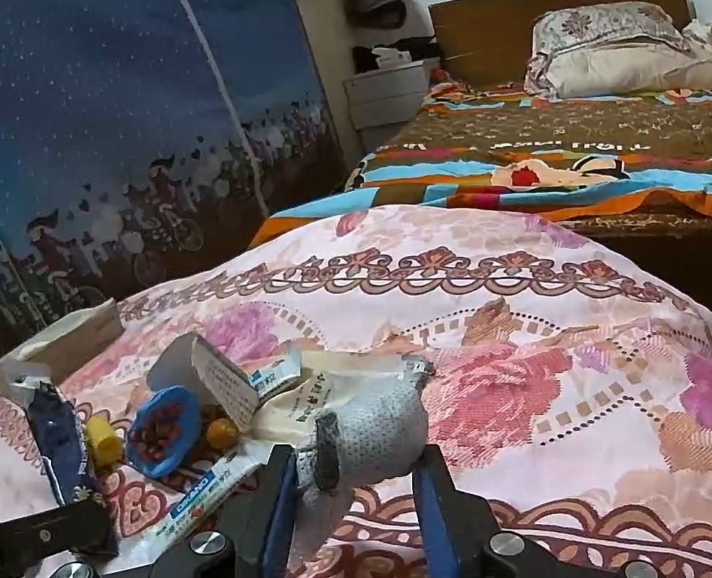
How far from the camera would you say the spot at column 627, row 77 is?
a) 1.46 m
b) 0.84 m
a)
How far from the camera would you say the spot at column 212, row 389 is?
a) 0.28 m
b) 0.11 m
c) 0.45 m
d) 0.18 m
d)
How far from the camera would you say the spot at column 541, row 57 is?
a) 1.73 m
b) 0.39 m
c) 0.82 m
a)
How far from the camera would you say the spot at column 185, row 207 is?
a) 0.52 m
b) 1.10 m
c) 0.76 m
b)
How far from the camera would you say the spot at column 363, row 73 is?
a) 2.09 m
b) 1.16 m
c) 0.64 m
d) 3.77 m
a)
